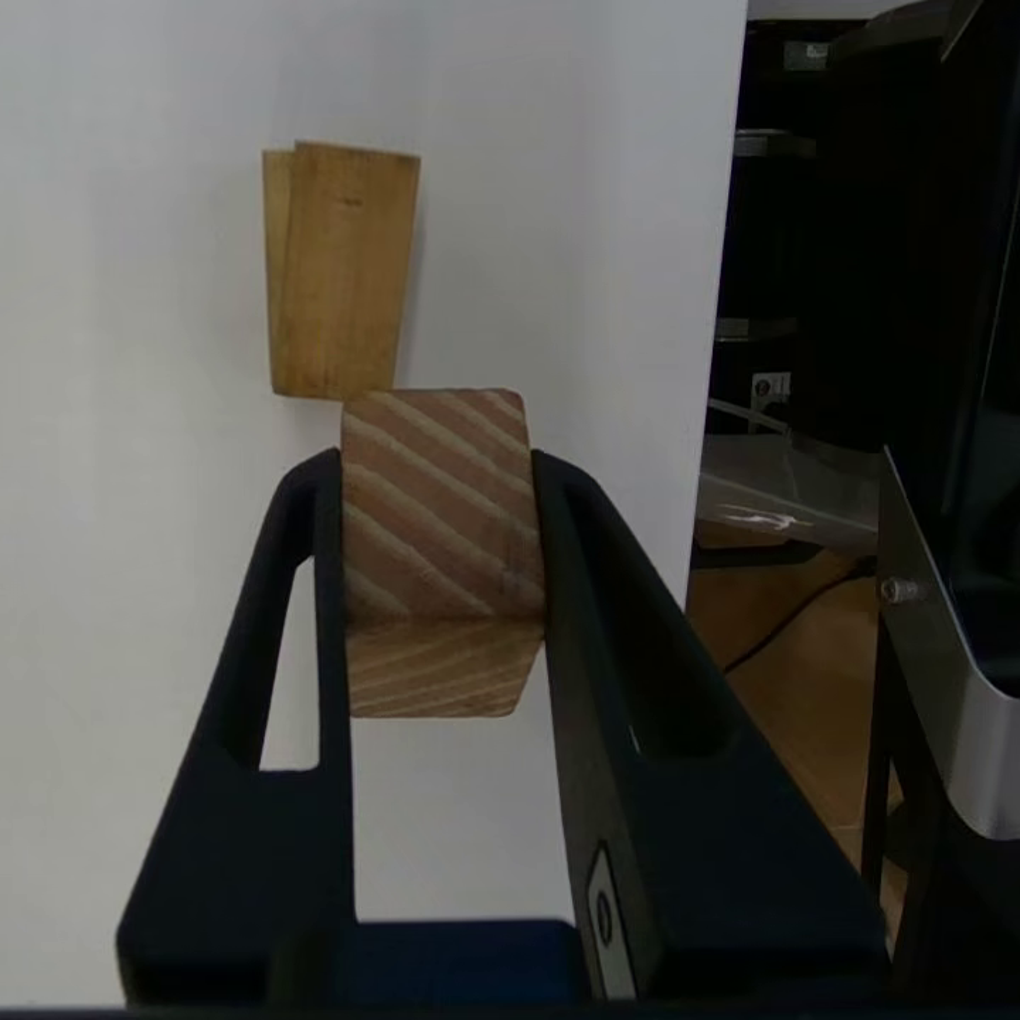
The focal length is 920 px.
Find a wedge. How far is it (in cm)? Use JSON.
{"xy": [439, 554], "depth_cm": 11.1}
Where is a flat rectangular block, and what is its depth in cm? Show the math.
Pixel: (336, 268)
Edges: (322, 398), (343, 144)
Apparent span = sqrt((343 - 322)^2 + (398 - 144)^2) = 255 px
Physical span ≈ 6.1 cm
Distance from the camera = focal length * physical span / apparent span = 920 * 6.1 / 255 = 22.0 cm
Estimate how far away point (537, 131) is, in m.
0.252
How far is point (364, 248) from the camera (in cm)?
22.5
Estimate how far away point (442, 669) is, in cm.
11.8
